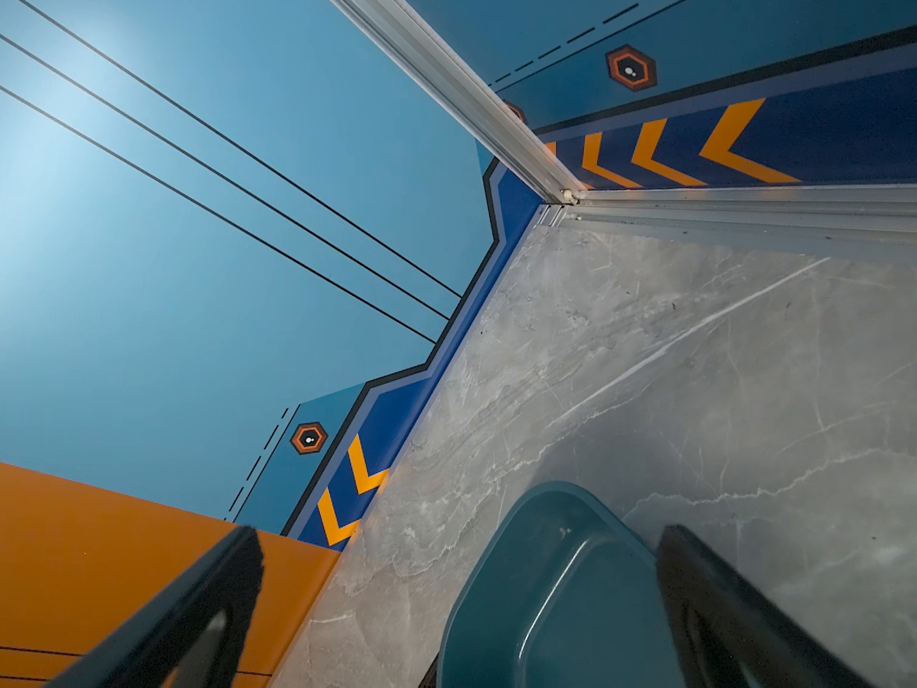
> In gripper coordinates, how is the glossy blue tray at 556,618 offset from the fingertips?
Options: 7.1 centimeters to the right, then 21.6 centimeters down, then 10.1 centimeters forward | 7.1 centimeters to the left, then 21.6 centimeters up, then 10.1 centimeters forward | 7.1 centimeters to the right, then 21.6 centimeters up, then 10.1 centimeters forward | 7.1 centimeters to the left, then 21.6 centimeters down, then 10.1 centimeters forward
7.1 centimeters to the right, then 21.6 centimeters down, then 10.1 centimeters forward
